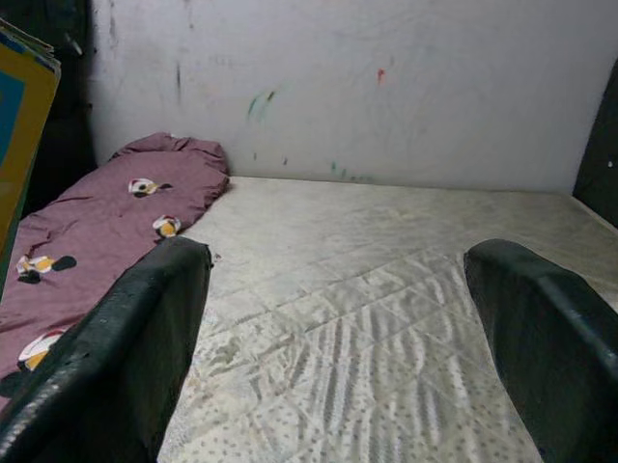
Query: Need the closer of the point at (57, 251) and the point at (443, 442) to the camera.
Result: the point at (443, 442)
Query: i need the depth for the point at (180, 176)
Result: around 52.4 inches
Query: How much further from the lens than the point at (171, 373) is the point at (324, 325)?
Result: around 26.3 inches
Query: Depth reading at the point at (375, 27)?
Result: around 49.7 inches
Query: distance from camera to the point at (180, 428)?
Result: around 21.8 inches
